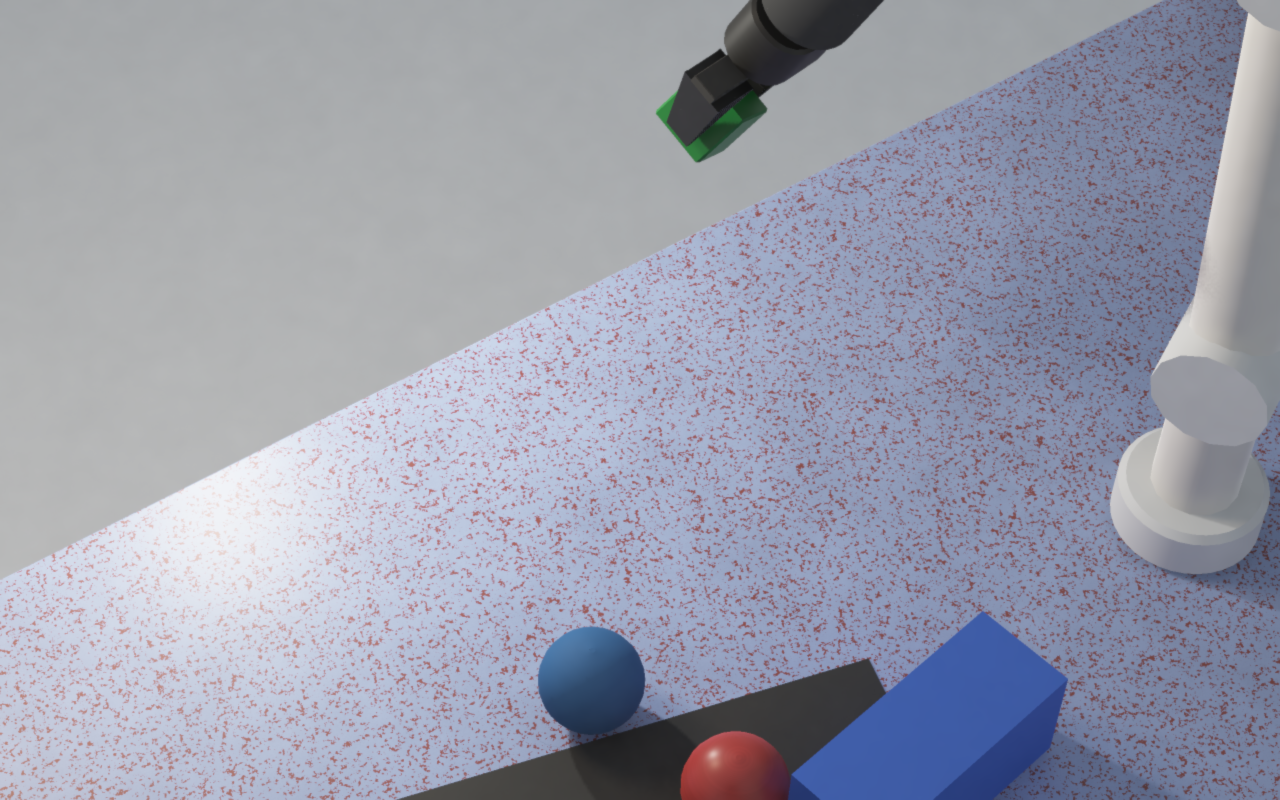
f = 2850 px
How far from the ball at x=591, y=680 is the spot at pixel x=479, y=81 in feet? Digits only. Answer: 4.3
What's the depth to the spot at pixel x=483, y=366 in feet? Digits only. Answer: 5.5
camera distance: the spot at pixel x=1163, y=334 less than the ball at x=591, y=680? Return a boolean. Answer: false
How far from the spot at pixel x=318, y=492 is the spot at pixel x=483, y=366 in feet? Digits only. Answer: 0.4
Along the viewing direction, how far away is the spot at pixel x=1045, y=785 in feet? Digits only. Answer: 4.9
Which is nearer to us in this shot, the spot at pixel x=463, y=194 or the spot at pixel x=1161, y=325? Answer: spot at pixel x=1161, y=325
